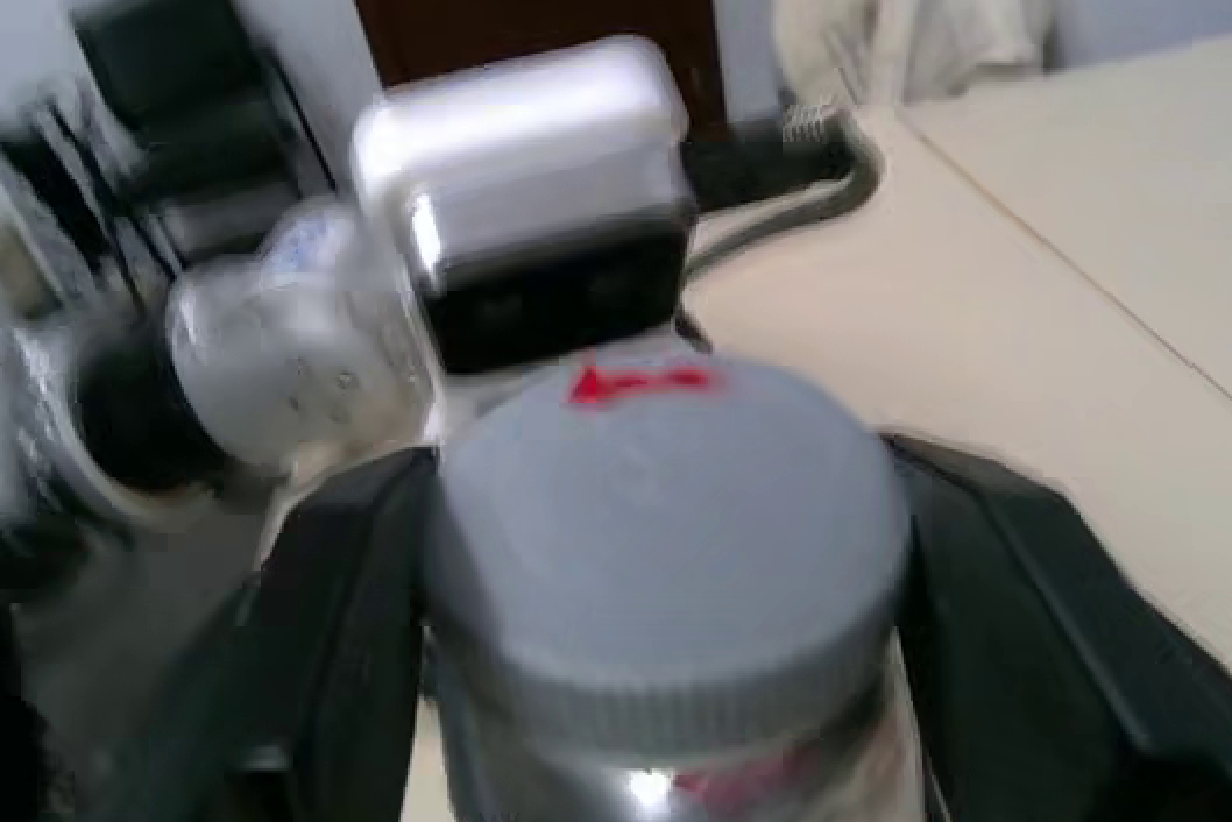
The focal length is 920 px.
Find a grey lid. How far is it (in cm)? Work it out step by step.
Pixel: (667, 567)
Opposite edges: (431, 516), (898, 594)
Size in pixels = √((898 − 431)² + (594 − 516)²) = 473 px
Actual size ≈ 4.5 cm
Distance = focal length × actual size ÷ size in pixels = 920 × 4.5 ÷ 473 = 8.8 cm
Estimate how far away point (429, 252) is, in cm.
12.3
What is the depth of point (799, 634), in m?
0.075
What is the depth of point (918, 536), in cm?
8.8
